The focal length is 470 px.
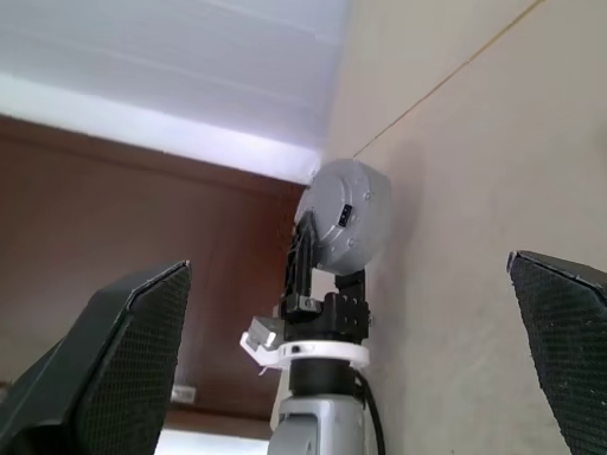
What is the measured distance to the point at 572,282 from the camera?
79mm

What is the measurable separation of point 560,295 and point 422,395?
0.787 feet

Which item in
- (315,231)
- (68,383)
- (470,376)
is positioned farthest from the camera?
(315,231)

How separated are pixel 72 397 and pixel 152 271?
0.035 metres

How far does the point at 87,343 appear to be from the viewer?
0.213 feet

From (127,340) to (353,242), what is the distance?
252mm

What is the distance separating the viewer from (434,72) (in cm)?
37.1

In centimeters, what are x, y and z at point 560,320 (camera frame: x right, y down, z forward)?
(4.6, 1.7, 8.3)

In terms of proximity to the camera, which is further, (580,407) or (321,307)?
(321,307)

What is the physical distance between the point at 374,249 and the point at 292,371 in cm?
10.0

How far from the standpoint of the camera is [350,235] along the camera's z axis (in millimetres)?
314

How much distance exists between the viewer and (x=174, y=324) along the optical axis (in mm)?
92

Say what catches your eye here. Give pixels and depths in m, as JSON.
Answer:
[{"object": "puck", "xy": [344, 215], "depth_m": 0.317}]

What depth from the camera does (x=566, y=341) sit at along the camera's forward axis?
0.080 meters

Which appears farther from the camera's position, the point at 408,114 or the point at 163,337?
the point at 408,114

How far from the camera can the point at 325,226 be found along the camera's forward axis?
32.7 cm

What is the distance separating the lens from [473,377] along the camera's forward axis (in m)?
0.246

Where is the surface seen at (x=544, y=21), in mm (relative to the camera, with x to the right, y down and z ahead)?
(131, -112, 250)
